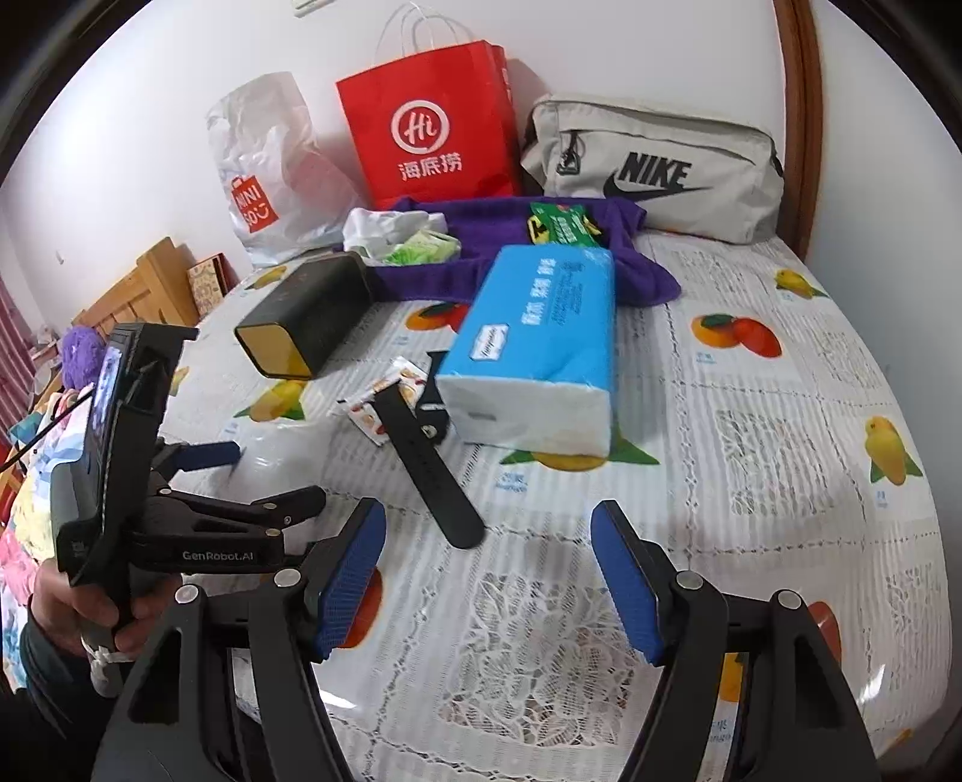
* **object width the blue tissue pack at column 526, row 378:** 8 cm.
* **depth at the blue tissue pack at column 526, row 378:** 17 cm.
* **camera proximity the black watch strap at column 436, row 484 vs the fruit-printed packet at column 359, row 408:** The black watch strap.
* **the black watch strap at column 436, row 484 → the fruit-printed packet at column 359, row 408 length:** 9 cm.
